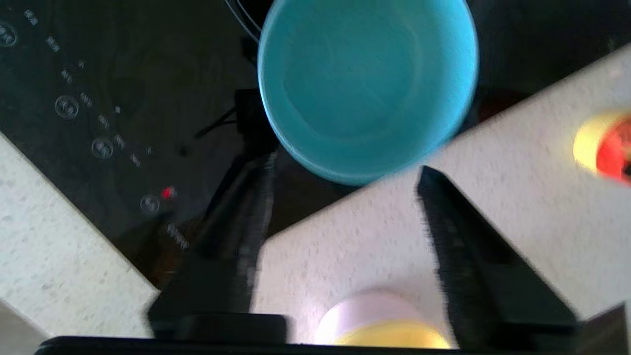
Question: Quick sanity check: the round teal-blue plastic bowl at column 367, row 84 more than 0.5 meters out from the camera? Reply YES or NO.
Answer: NO

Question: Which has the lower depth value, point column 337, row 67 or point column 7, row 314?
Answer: Point column 337, row 67 is in front.

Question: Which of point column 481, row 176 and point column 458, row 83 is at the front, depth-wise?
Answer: That would be point column 458, row 83.

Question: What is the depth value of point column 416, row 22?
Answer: Maybe 0.197 meters.

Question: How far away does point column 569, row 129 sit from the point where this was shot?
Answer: Roughly 0.238 meters.

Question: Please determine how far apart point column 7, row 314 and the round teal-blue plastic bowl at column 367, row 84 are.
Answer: They're about 0.332 meters apart.

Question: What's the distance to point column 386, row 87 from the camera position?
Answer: I'd say 0.214 meters.

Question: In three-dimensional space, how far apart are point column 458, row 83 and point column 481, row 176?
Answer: Around 0.084 meters.

